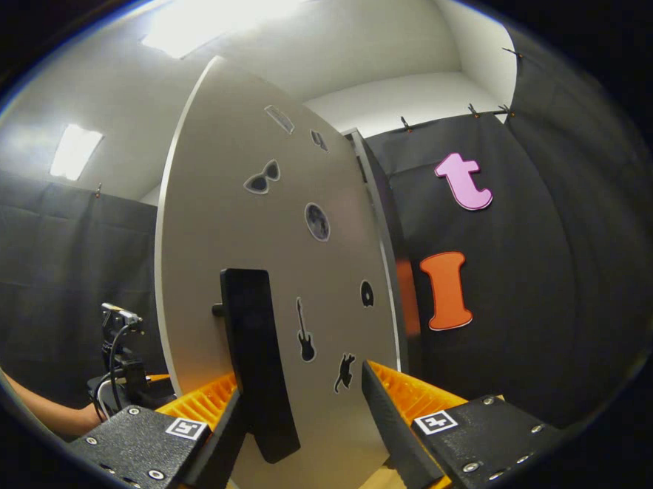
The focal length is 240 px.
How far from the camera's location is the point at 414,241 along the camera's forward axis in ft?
2.766

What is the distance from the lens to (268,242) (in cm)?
17.1

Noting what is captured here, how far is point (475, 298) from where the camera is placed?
2.330ft

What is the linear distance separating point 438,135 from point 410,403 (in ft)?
3.734

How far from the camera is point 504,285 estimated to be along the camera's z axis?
0.675 metres

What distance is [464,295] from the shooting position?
2.389 ft

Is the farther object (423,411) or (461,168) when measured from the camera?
(461,168)

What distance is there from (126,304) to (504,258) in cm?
165.0

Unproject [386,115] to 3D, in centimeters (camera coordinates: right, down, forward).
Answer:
(44.0, -102.7, 140.1)

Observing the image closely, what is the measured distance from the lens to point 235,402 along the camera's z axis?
8.4 cm

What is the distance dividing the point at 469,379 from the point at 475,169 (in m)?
0.924

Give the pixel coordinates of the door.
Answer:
(280, 230)

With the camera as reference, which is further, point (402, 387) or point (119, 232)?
point (119, 232)

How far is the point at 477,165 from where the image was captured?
30.66 inches

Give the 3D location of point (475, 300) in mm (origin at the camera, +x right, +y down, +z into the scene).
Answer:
(543, 214, 709)

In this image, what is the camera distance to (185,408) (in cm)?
6.8

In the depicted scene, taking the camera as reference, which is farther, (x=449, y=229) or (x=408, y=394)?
(x=449, y=229)

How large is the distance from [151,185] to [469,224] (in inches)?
107.24
